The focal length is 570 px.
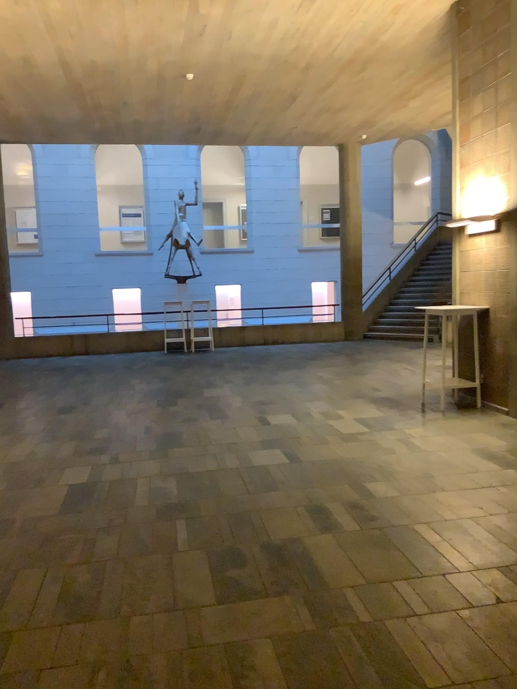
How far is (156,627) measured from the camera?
2.57m

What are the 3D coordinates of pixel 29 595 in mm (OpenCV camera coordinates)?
(-1135, 1286, 2857)

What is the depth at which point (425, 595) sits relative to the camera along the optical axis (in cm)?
275

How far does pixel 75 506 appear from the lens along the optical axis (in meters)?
3.96

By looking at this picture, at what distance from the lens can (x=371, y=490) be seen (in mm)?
4117

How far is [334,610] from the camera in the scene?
2.64 m

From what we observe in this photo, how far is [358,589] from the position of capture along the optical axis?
2.81 meters

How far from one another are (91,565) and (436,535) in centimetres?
197

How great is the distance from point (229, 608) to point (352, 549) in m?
0.87

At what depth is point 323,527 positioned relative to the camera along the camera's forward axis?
3.53 meters

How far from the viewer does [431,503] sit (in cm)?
384

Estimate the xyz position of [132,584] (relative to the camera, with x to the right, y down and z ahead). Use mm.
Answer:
(-642, 1265, 2934)

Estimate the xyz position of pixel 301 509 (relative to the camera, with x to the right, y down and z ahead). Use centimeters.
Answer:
(30, 115, 384)

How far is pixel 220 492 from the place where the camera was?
4168 millimetres
